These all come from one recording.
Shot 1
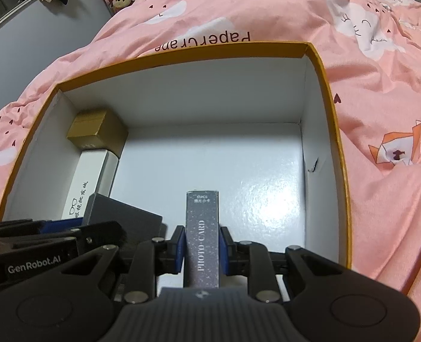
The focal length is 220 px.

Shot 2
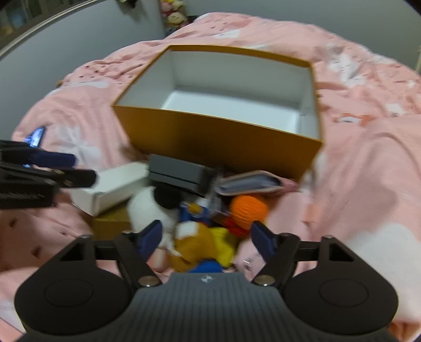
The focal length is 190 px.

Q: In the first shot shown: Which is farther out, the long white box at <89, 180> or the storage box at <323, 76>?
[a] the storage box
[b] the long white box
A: [b] the long white box
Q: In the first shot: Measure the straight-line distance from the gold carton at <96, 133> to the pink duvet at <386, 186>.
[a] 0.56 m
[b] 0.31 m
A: [b] 0.31 m
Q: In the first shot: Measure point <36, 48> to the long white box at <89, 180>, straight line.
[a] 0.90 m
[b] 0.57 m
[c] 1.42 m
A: [c] 1.42 m
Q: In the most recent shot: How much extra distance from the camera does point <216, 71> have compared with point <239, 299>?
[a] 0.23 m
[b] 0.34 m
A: [b] 0.34 m
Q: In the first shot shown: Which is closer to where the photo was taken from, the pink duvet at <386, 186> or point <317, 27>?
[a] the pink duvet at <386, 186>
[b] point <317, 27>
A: [a] the pink duvet at <386, 186>
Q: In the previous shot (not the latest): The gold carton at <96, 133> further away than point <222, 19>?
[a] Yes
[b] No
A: [b] No
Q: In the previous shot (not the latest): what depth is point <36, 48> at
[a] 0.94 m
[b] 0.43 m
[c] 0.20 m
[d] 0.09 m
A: [a] 0.94 m
